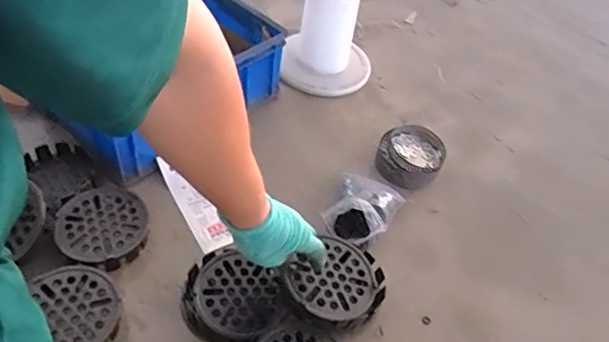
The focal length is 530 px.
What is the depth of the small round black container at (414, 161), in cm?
98.5
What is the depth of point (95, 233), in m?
0.786
